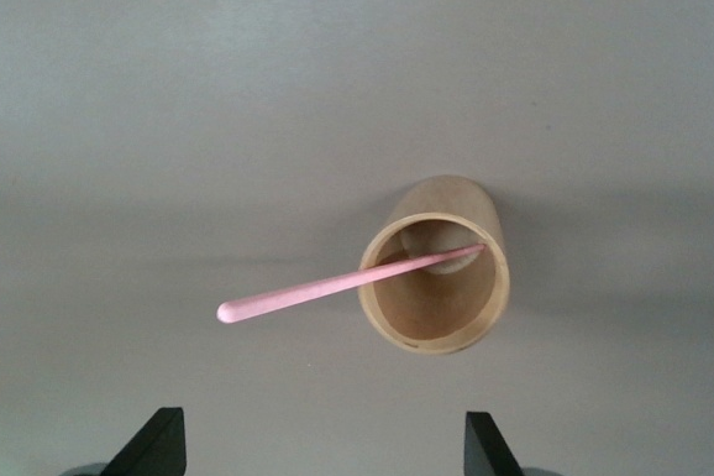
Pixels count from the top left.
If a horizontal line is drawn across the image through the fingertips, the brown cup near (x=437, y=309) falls above it.
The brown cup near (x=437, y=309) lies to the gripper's right.
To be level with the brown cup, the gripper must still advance 14.8 centimetres.
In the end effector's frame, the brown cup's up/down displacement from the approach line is 0.2 centimetres up.
